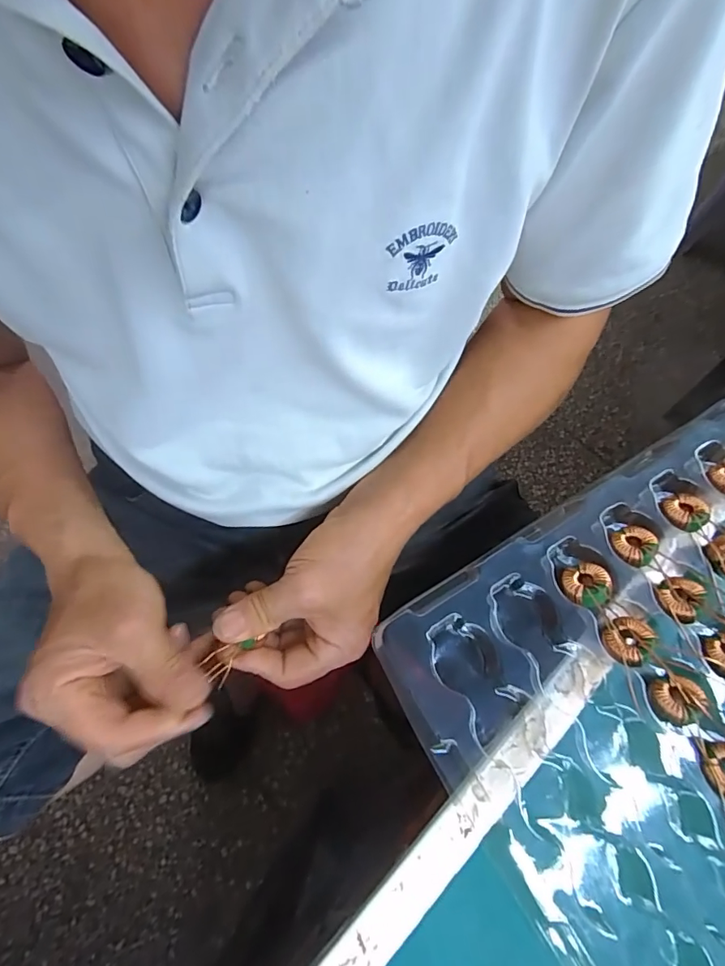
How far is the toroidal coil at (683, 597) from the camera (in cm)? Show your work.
Edges: (654, 594), (707, 594)
True size ≈ 2.6 cm
Apparent size = 707 - 654 = 53 px
Focal length ≈ 470 px
Depth = focal length × true size / apparent size = 470 × 2.6 / 53 = 23.1 cm
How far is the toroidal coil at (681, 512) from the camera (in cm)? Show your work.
Edges: (660, 511), (709, 511)
True size ≈ 2.7 cm
Apparent size = 709 - 660 = 49 px
Depth = focal length × true size / apparent size = 470 × 2.7 / 49 = 25.9 cm
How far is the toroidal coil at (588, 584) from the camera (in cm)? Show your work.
Edges: (558, 583), (613, 583)
True size ≈ 2.7 cm
Apparent size = 613 - 558 = 55 px
Depth = focal length × true size / apparent size = 470 × 2.7 / 55 = 23.1 cm
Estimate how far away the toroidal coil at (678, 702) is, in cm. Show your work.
Edges: (648, 699), (708, 699)
True size ≈ 2.8 cm
Apparent size = 708 - 648 = 60 px
Depth = focal length × true size / apparent size = 470 × 2.8 / 60 = 21.9 cm
